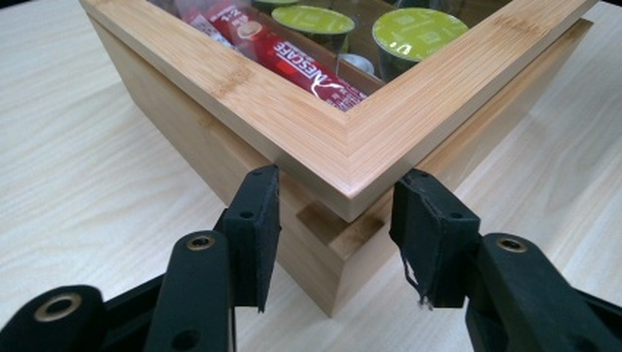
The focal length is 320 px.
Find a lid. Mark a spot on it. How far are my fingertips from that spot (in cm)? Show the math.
Where the fingertips would meet: pixel (340, 194), depth ≈ 11.2 cm
Lid: pixel (314, 19), depth ≈ 19.7 cm
Ahead = object depth - fingertip depth = 19.7 - 11.2 = 8.5 cm
Right of the fingertips ≈ -0.8 cm
Down from the fingertips ≈ -10.3 cm
Total distance = √(ahead² + right² + down²) = √(8.5² + (-0.8)² + (-10.3)²) = 13.4 cm
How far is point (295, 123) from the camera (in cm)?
9.3
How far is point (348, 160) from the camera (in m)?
0.08
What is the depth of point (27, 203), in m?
0.20
